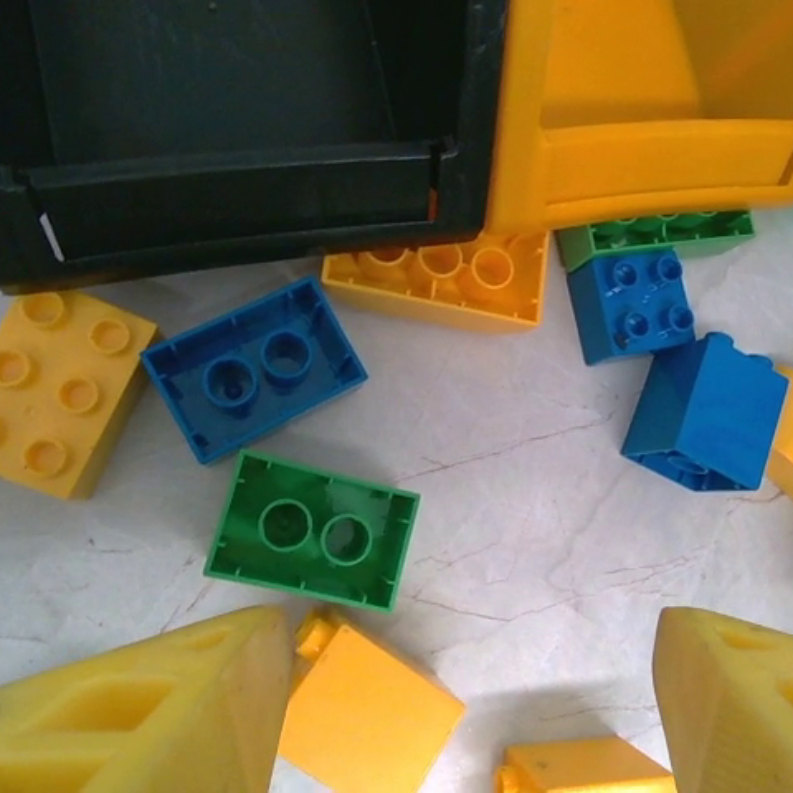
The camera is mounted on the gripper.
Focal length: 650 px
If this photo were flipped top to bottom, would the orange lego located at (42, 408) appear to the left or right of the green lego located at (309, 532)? left
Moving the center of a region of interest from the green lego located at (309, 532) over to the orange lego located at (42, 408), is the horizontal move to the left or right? left
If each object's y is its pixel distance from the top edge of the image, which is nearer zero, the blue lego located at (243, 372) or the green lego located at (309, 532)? the blue lego
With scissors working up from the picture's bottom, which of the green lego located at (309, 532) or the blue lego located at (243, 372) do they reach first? the green lego
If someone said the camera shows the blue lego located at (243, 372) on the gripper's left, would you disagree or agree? agree
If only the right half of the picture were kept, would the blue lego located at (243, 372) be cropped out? yes
